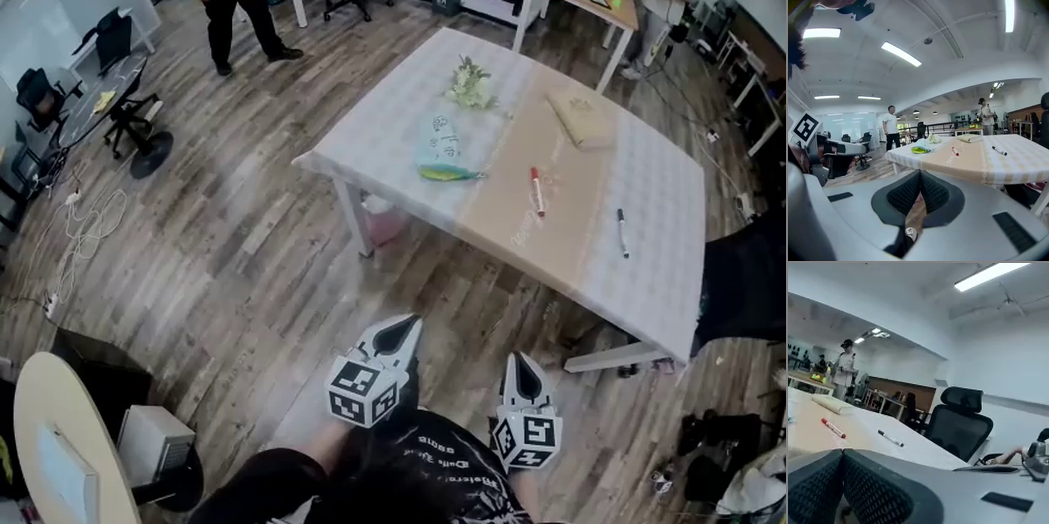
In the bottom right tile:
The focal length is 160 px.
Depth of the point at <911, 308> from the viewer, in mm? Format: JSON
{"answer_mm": 3652}

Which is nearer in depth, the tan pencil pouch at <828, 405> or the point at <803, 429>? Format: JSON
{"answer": "point at <803, 429>"}

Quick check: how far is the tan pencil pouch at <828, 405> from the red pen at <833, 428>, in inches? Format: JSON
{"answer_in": 12.0}

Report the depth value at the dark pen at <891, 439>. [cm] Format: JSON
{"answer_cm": 73.0}

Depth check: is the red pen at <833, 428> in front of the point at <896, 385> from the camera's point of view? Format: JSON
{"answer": true}

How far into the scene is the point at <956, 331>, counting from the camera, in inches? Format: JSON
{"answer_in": 181.9}

